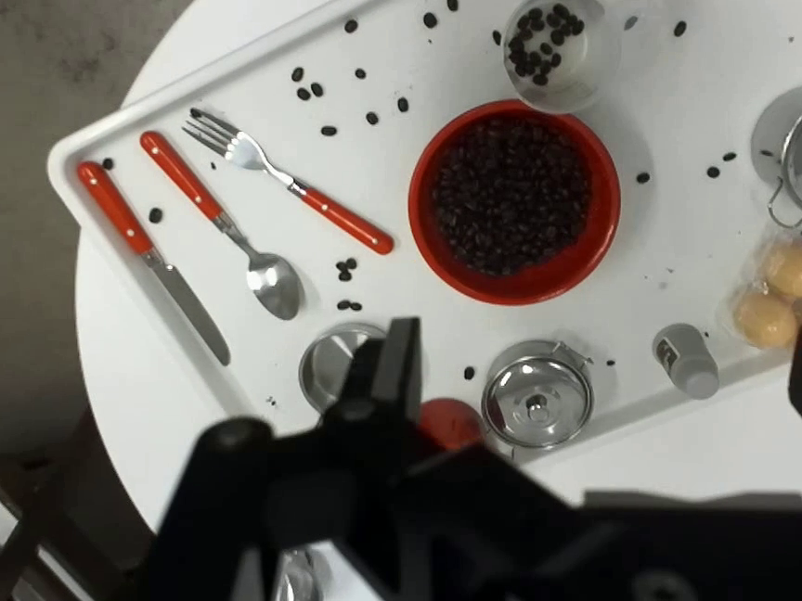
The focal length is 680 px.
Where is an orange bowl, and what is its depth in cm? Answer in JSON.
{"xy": [563, 274], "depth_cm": 54.3}
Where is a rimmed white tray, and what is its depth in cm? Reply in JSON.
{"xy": [697, 248], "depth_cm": 58.0}
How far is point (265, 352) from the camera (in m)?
0.63
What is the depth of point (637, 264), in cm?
58.7
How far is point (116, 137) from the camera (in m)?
0.54
